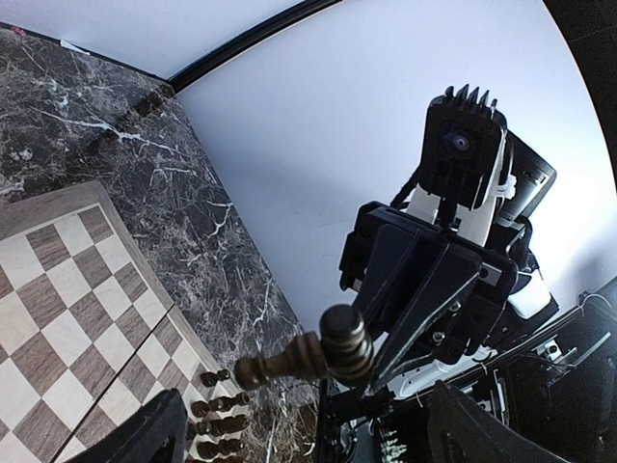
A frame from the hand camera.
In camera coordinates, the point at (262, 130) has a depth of 71.1 cm.
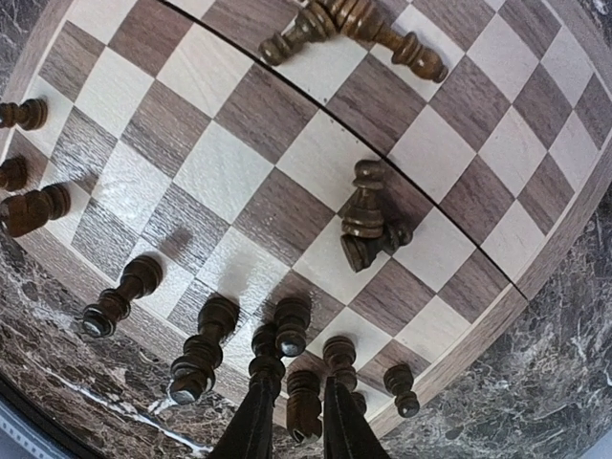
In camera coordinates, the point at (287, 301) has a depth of 13.8 cm.
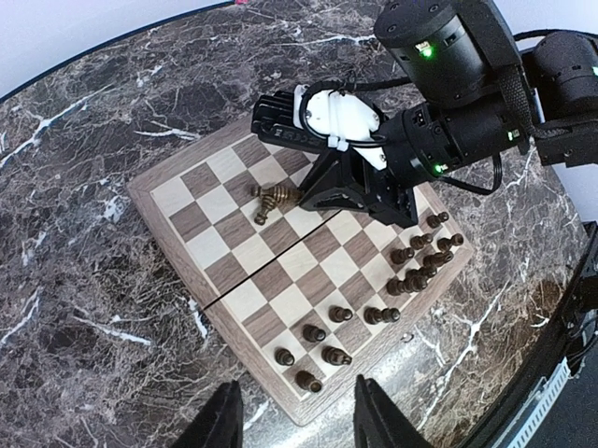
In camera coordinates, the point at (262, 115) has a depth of 19.5 cm.
